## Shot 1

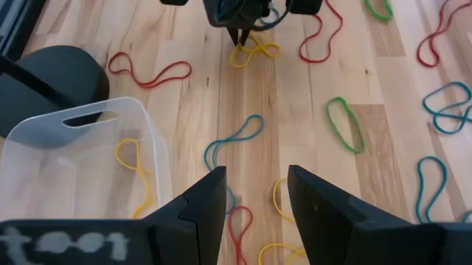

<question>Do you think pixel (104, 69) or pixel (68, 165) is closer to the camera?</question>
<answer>pixel (68, 165)</answer>
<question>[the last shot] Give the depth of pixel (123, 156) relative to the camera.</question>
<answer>roughly 29.9 cm</answer>
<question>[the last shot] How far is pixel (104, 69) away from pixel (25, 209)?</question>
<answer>roughly 20.8 cm</answer>
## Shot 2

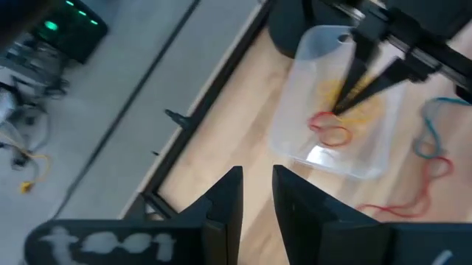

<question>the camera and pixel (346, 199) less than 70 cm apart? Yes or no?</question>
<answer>yes</answer>
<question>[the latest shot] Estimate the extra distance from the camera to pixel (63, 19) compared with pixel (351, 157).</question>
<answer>roughly 174.5 cm</answer>
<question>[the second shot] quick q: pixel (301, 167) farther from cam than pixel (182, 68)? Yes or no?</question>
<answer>no</answer>
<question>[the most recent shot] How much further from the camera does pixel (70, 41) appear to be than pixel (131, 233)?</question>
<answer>roughly 215.6 cm</answer>
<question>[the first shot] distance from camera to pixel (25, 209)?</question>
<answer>roughly 28.3 cm</answer>
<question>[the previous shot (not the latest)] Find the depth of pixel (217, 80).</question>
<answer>roughly 33.1 cm</answer>
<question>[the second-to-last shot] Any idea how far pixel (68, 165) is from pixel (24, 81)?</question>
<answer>roughly 11.5 cm</answer>
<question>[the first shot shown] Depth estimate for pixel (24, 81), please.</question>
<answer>roughly 28.9 cm</answer>
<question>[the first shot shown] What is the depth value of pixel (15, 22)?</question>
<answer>roughly 38.7 cm</answer>
